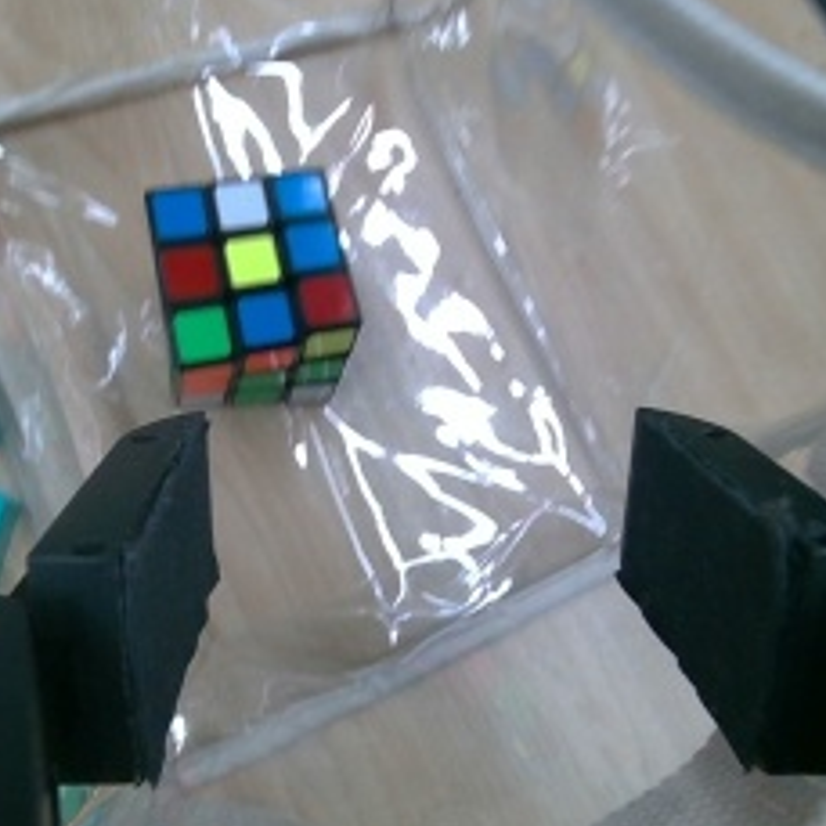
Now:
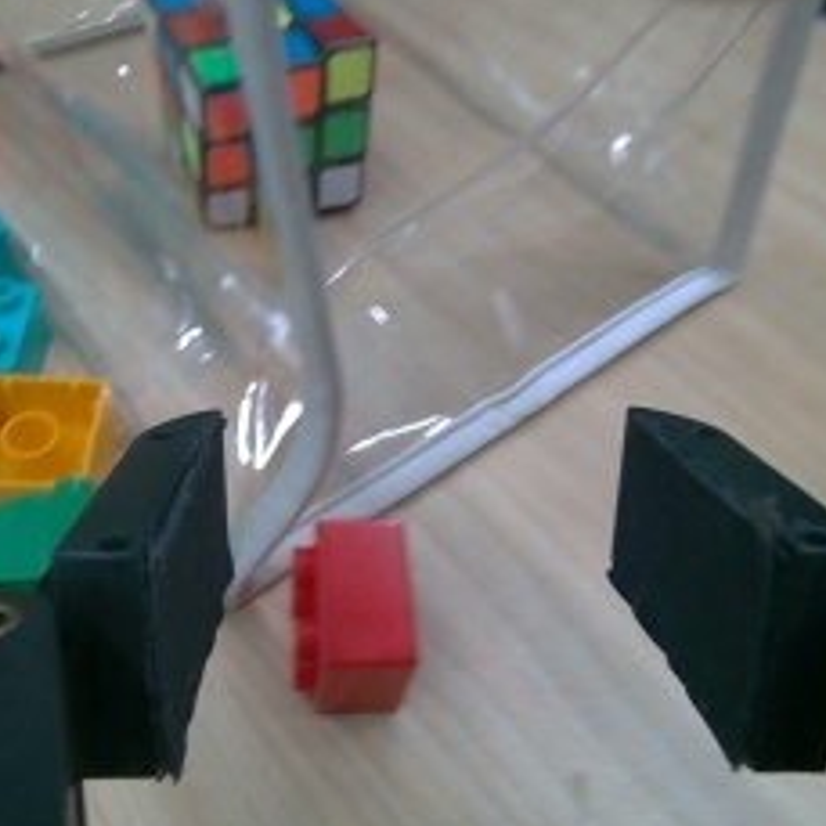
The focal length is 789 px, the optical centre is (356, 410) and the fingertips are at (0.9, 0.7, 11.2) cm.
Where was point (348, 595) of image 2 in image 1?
out of view
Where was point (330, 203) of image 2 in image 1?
[302, 402]
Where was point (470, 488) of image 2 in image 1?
[334, 744]
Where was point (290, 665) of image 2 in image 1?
out of view
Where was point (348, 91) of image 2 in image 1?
[326, 352]
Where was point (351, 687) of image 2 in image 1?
out of view
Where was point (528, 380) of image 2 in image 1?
[417, 653]
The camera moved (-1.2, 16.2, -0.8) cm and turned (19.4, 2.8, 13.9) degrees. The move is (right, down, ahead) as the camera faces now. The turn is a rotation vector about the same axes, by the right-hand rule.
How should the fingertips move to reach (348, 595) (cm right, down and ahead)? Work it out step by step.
In image 1: out of view, so can't triangulate
Estimated depth ≈ 15.5 cm
Right of the camera = (x - centre x) × depth / focal length = (348 - 356) × 15.5 / 789 = -0.2 cm
Down from the camera = (y - centre y) × depth / focal length = (595 - 410) × 15.5 / 789 = 3.6 cm
From the fingertips = (right, down, depth) - fingertips = (-0.2, 3.6, 15.5) - (0.9, 0.7, 11.2) = (-1.1, 2.9, 4.3) cm
Between the fingers? no
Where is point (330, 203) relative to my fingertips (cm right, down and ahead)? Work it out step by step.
In image 1: (302, 402)
Lens distortion: small
Without the rotation = (302, 402) rotated by (-19.4, -2.8, -13.9) degrees = (292, 696)
Shift in y = 696 - 203 = 493 px
Pixels from centre = 696 - 410 = 286 px
Depth = (focal length × move down - pixels from centre × move ahead) / shift = (789 × 16.2 - 286 × (-0.8)) / 493 = (12781.8 - (-228.8)) / 493 = 13010.6 / 493 = 26.4 cm
Right of the camera = (x - centre x) × depth / focal length = (330 - 356) × 26.4 / 789 = -0.9 cm
Down from the camera = (y - centre y) × depth / focal length = (203 - 410) × 26.4 / 789 = -6.9 cm
From the fingertips = (right, down, depth) - fingertips = (-0.9, -6.9, 26.4) - (0.9, 0.7, 11.2) = (-1.8, -7.6, 15.2) cm
Between the fingers? no
